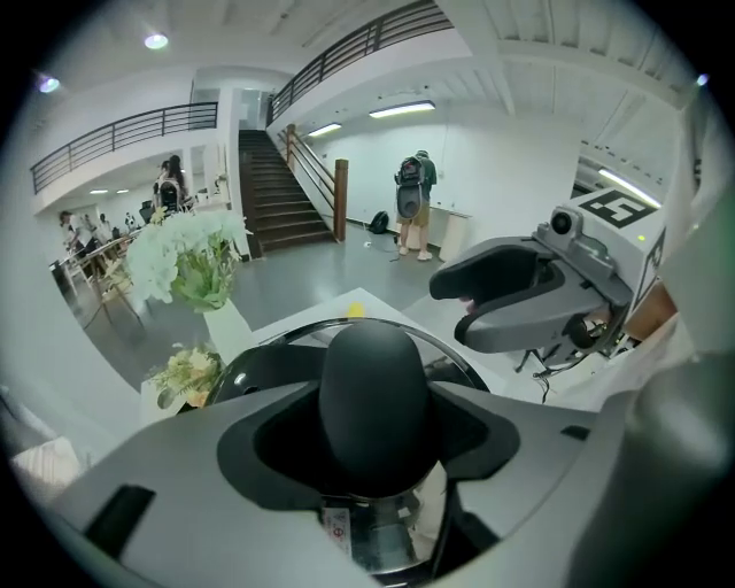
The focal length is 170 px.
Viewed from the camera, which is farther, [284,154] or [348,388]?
[284,154]

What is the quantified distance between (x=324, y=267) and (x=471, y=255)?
1.965 meters

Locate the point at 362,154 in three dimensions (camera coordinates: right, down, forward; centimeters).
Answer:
(-17.1, -315.0, 319.0)

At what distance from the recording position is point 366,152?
3099 millimetres

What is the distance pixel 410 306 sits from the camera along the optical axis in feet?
4.930

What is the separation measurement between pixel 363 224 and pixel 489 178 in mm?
2726

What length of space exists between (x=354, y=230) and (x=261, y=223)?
5.915 ft

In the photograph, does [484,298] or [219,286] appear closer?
[484,298]

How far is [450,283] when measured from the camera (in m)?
0.125

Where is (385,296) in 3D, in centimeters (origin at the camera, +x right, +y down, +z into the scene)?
(14.0, -0.3, 158.8)

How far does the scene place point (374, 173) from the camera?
10.503 feet

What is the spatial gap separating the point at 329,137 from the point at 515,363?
5940mm

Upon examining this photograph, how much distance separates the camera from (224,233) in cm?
17.0

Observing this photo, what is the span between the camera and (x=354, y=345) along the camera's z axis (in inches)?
4.30

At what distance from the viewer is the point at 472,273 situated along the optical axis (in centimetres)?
12.5

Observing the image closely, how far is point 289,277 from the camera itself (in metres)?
1.716

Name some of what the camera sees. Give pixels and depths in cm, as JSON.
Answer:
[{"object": "lid knob", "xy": [372, 374], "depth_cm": 9.6}]

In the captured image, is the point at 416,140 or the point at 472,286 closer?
the point at 472,286
